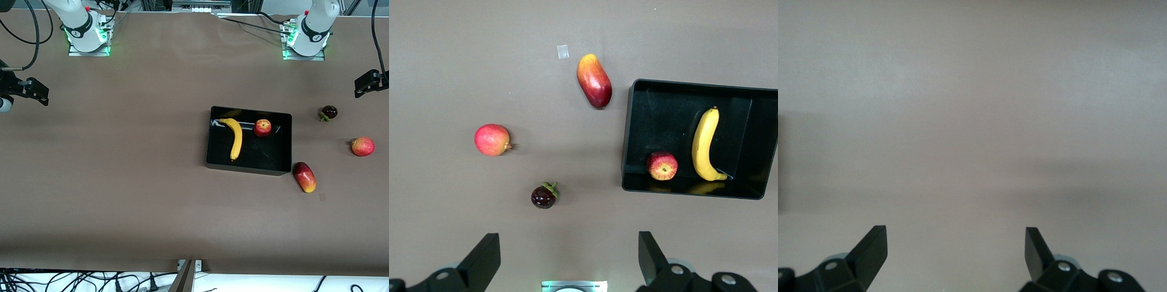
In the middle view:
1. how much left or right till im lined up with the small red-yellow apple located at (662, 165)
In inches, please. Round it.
7 in right
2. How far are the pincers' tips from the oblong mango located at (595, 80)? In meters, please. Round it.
around 0.41 m
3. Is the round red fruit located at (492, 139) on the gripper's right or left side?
left
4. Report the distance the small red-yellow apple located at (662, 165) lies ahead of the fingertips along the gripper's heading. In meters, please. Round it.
around 0.39 m
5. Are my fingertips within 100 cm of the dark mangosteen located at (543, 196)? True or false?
true
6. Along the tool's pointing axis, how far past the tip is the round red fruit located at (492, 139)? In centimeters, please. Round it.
around 38 cm
